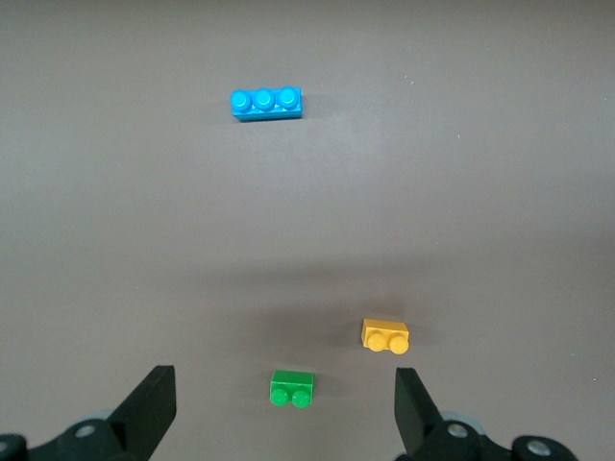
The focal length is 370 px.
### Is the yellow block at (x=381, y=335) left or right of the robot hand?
right

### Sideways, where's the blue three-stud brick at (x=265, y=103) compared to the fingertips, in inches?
left by 1.9 inches

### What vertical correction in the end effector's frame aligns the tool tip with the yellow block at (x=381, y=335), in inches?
down by 4.4 inches

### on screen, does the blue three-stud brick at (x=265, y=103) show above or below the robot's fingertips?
above

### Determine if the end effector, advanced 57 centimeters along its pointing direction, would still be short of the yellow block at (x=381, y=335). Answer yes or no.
no

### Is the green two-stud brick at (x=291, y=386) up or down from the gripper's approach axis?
down

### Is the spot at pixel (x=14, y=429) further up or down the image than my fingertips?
down

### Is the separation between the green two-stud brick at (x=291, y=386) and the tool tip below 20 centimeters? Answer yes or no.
no

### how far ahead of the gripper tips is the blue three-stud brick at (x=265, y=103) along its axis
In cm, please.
33.4 centimeters

